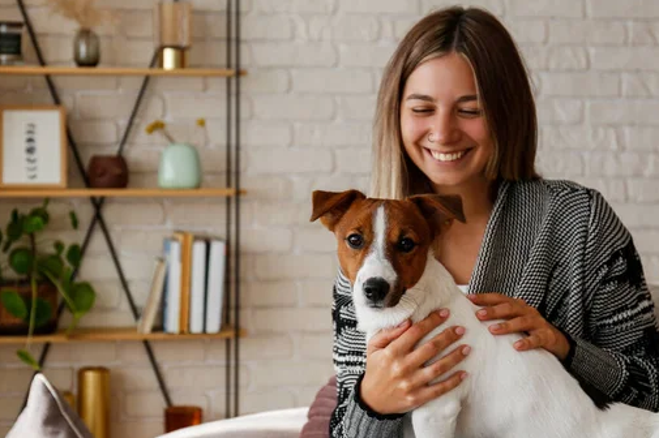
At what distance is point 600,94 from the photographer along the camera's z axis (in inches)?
144

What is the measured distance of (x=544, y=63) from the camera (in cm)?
363

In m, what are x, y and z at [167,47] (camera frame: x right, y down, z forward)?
(-0.52, -0.55, 3.34)

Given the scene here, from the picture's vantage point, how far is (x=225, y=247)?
11.1 ft

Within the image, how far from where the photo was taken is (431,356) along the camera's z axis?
1396 mm

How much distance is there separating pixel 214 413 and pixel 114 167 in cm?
92

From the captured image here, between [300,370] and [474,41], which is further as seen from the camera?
[300,370]

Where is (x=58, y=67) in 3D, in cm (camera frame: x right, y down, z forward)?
(-88, -49, 334)

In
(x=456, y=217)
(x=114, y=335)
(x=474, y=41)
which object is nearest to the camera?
(x=456, y=217)

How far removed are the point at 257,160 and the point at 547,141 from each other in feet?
3.36

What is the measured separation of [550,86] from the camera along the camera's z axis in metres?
3.64

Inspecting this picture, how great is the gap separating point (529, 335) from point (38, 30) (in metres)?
2.43

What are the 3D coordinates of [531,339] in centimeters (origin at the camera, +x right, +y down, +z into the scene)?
(28, 17, 144)

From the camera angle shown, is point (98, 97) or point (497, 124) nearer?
point (497, 124)

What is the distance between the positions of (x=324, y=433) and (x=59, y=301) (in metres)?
1.81

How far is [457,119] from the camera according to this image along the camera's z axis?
1.72m

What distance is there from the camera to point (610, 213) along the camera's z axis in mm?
1758

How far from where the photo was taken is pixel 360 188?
358 cm

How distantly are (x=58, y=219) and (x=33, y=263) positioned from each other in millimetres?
215

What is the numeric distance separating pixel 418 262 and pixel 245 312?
225 cm

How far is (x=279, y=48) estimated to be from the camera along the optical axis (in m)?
3.51

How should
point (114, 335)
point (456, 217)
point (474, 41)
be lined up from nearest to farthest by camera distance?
point (456, 217) → point (474, 41) → point (114, 335)

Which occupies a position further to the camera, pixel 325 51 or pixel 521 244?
pixel 325 51
